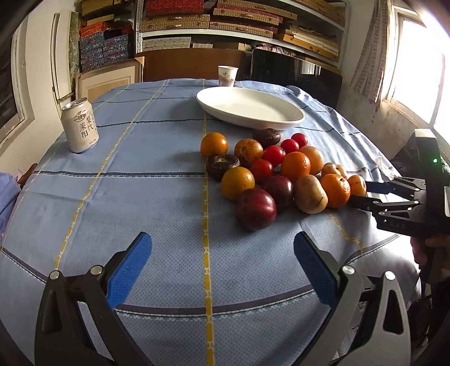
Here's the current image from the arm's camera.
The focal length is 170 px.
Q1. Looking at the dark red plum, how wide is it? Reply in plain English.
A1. From the image, the width of the dark red plum is estimated at 0.039 meters.

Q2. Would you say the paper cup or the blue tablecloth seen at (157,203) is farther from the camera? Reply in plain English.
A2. In this photo, of the paper cup and the blue tablecloth, the more distant one is the paper cup.

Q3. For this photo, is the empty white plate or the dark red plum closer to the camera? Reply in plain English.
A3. Out of the empty white plate and the dark red plum, closest to the camera is the dark red plum.

